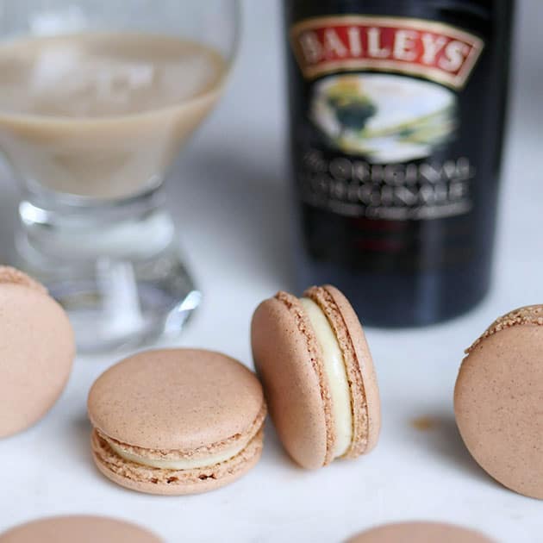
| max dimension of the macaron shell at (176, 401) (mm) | 46 |
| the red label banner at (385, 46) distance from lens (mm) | 492 |
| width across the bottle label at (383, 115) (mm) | 59 |
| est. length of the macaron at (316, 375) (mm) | 43 |
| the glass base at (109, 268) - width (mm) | 64 |
